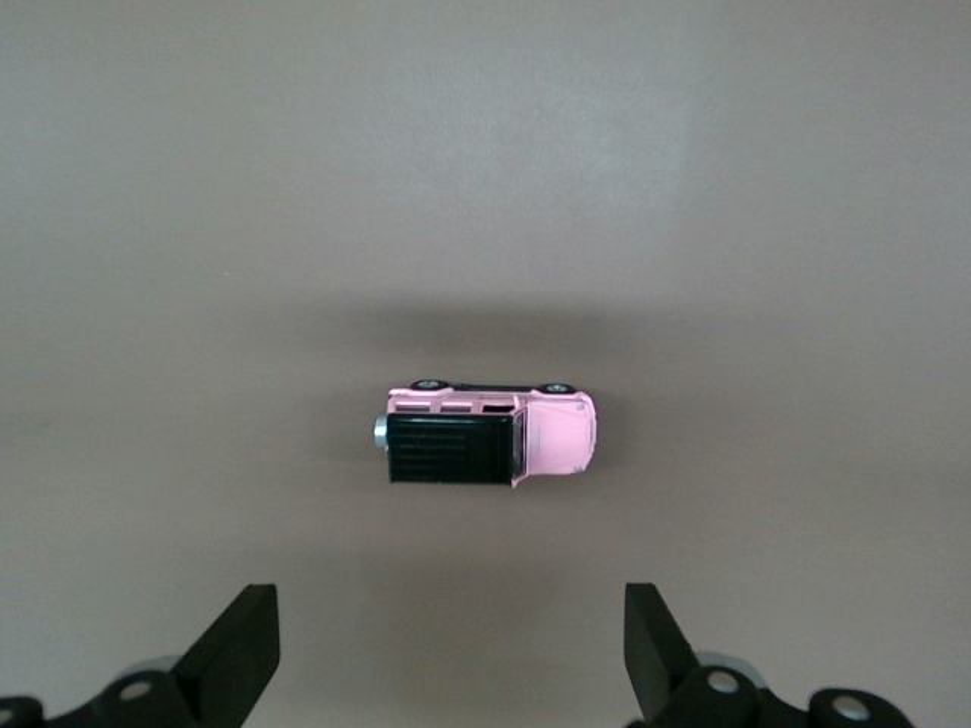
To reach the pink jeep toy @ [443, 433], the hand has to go left.
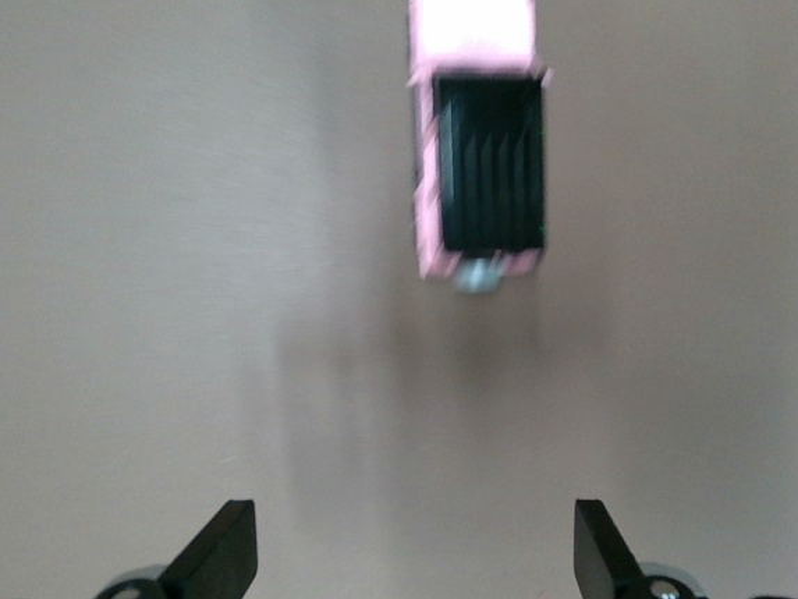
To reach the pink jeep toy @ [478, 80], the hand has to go right.
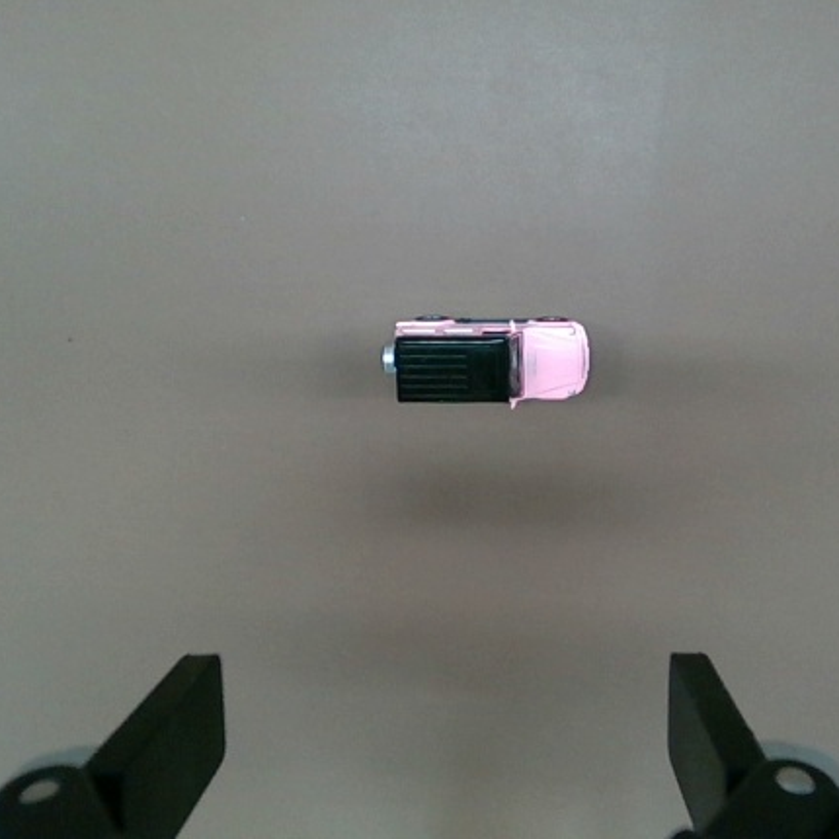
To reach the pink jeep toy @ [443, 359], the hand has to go left.
